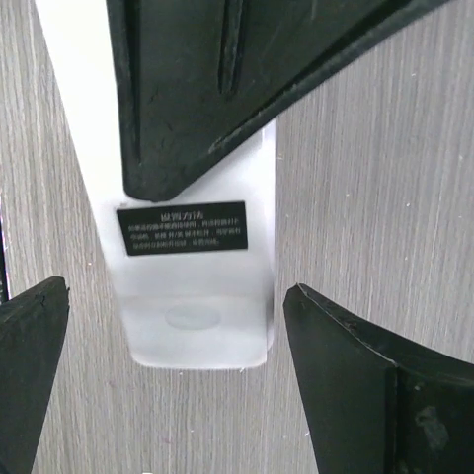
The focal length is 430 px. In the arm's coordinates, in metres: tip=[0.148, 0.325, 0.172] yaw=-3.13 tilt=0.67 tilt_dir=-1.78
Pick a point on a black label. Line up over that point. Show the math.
Black label: at (182, 229)
Where the gripper would land: (175, 286)
Error right in the picture ≈ -0.001 m
Error up in the picture ≈ 0.025 m
Picture right, in the arm's axes = (cos(yaw), sin(yaw)) = (cos(-3.13), sin(-3.13)) = (-1.000, -0.012)
Picture up, in the arm's axes = (-sin(yaw), cos(yaw)) = (0.012, -1.000)
Move = error right × picture right + error up × picture up = -0.001 × (-1.000, -0.012) + 0.025 × (0.012, -1.000) = (0.001, -0.025) m
New position = tip + move = (0.148, 0.325) + (0.001, -0.025) = (0.149, 0.300) m
Distance to move = √(0.001² + (-0.025)²) = 0.025 m
Lined up before moving (within 0.02 m)? 0.025 ≥ 0.02, so no
